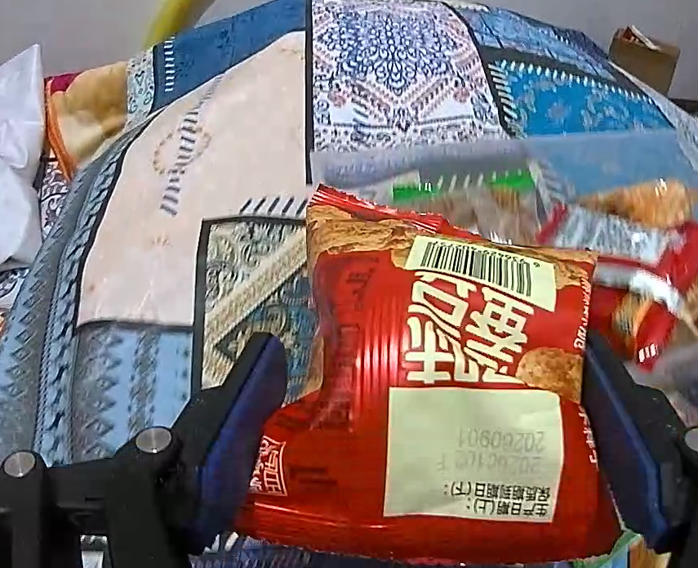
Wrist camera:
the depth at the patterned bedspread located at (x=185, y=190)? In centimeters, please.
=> 35.4
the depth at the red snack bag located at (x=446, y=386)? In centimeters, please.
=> 9.7
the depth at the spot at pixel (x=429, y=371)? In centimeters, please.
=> 9.8
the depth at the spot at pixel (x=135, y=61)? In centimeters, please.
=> 55.8
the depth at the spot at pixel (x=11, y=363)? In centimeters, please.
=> 30.1
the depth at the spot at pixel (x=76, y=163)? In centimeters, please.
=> 58.1
